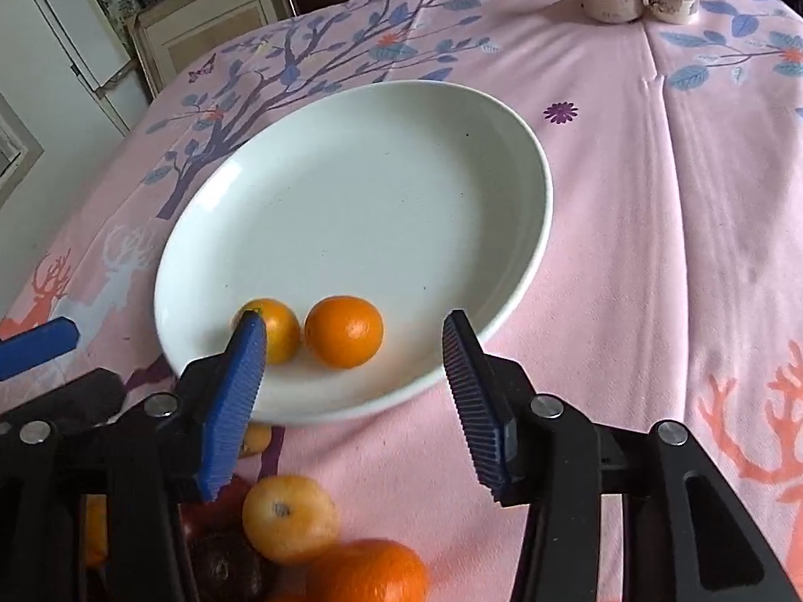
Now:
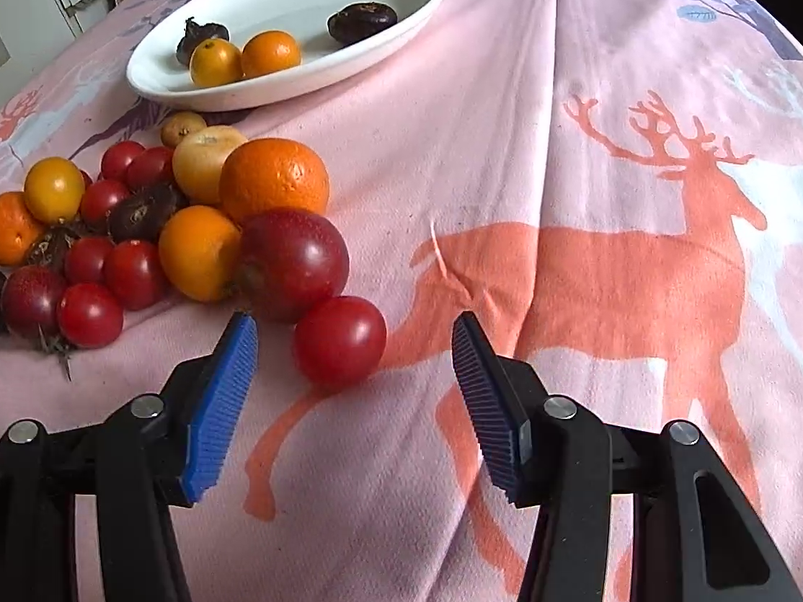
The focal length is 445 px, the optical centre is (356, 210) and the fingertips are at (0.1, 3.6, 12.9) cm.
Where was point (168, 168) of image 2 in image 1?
[240, 525]
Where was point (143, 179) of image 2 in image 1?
[216, 521]
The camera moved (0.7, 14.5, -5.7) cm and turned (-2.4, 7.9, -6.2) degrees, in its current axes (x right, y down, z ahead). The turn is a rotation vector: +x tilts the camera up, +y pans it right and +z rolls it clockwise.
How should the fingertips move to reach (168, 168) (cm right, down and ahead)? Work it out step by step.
In image 1: (240, 525)
Lens distortion: too large to triangulate
Depth by eye ~ 21.9 cm
Right of the camera ~ -9.9 cm
Down from the camera ~ -2.2 cm
From the fingertips = (right, down, depth) - fingertips = (-9.9, -2.2, 21.9) - (0.1, 3.6, 12.9) = (-10.0, -5.8, 9.0) cm
If I closed now, would that point be between the fingertips? no
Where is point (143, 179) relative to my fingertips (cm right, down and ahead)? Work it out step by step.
In image 1: (216, 521)
Lens distortion: too large to triangulate
Depth by eye ~ 21.7 cm
Right of the camera ~ -11.3 cm
Down from the camera ~ -1.6 cm
From the fingertips = (right, down, depth) - fingertips = (-11.3, -1.6, 21.7) - (0.1, 3.6, 12.9) = (-11.4, -5.2, 8.8) cm
If I closed now, would that point be between the fingertips? no
